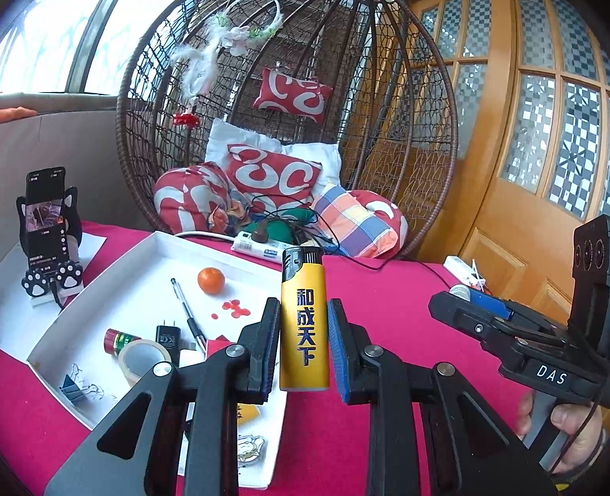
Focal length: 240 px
Please compare point (299, 59) and point (359, 340) and say which is nearer to the camera.
=> point (359, 340)
Is point (161, 68) farther from the camera than point (466, 116), or is it the other way around?
=> point (466, 116)
Point (147, 310) and point (412, 370): which of them is farther from the lens?
=> point (147, 310)
Tell me the distance between the camera and point (447, 375). Report lengths in cm. Leave out the unit.
=> 6.3
